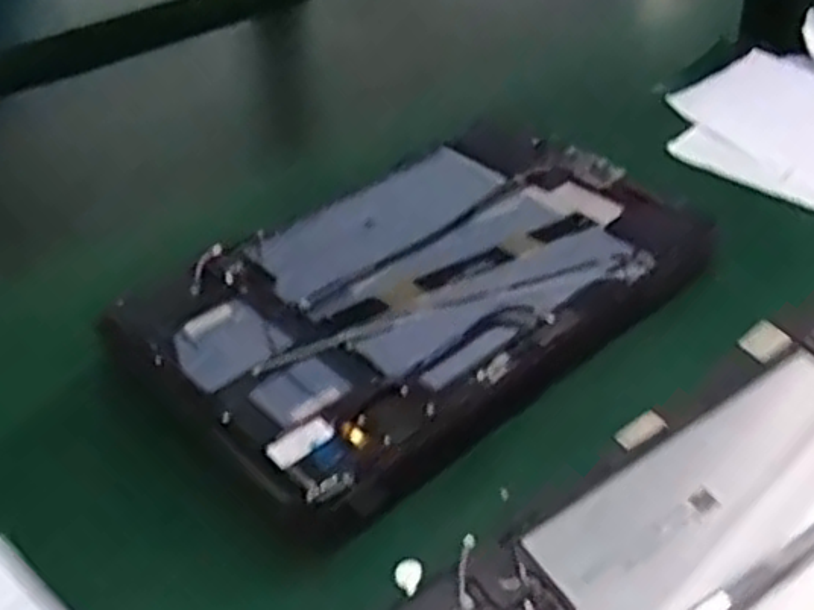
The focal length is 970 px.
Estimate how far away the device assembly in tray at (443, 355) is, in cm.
43.5
